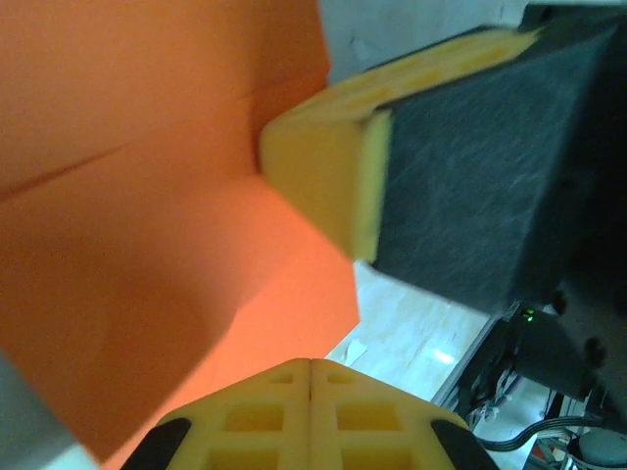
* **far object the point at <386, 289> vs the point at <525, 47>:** The point at <386, 289>.
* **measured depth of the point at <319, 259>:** 5.2 inches.
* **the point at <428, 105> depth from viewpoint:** 2.6 inches.
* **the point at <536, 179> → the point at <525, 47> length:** 0.9 inches.
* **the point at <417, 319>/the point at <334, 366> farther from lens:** The point at <417, 319>.
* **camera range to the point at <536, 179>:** 2.8 inches.
